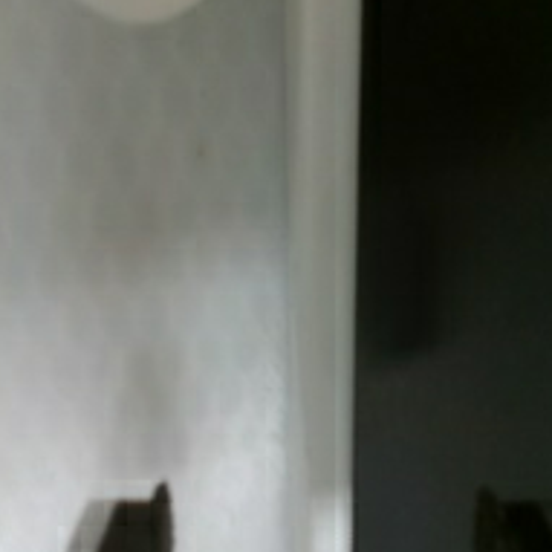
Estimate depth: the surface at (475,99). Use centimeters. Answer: approximately 9.0 cm
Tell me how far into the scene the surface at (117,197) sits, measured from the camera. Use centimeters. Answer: approximately 8.5 cm
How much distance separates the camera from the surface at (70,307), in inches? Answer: approximately 3.5 in
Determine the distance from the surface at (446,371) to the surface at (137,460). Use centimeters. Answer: approximately 6.8 cm
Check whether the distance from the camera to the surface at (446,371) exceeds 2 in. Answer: yes
